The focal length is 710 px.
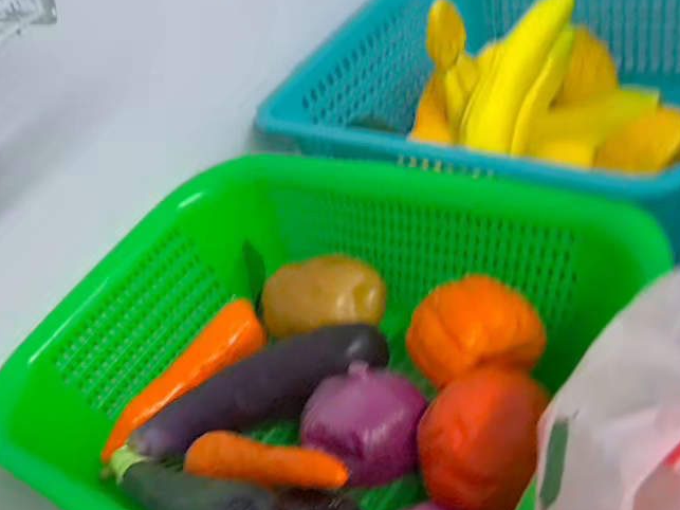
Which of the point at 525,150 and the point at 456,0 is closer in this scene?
the point at 525,150

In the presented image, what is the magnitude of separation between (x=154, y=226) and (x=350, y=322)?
167mm

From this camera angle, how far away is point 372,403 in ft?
1.23

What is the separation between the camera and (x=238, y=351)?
0.50 metres

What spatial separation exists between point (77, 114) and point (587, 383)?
388 millimetres

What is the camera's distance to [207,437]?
0.43 m

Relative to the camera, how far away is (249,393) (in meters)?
0.44

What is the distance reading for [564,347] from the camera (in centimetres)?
41.1

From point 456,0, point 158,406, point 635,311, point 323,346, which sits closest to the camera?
point 635,311

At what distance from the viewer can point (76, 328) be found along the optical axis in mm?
494

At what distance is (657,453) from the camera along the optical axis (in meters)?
0.19

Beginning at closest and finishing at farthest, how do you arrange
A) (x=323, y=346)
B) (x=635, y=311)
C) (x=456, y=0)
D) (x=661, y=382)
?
(x=661, y=382), (x=635, y=311), (x=323, y=346), (x=456, y=0)

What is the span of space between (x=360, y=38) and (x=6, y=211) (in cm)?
31.0

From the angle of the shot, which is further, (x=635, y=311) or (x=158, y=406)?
(x=158, y=406)

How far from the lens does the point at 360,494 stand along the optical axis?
1.252 ft

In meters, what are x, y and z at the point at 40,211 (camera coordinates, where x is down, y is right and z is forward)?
(-0.022, -0.192, 0.487)

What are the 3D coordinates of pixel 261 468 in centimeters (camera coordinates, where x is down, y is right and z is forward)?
(11.1, -4.2, 38.2)

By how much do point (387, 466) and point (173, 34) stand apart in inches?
13.13

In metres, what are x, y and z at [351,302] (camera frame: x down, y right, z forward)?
(0.032, 0.009, 0.469)

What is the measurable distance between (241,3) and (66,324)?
0.854 ft

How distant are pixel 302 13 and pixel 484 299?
13.16 inches

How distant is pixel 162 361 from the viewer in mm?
536
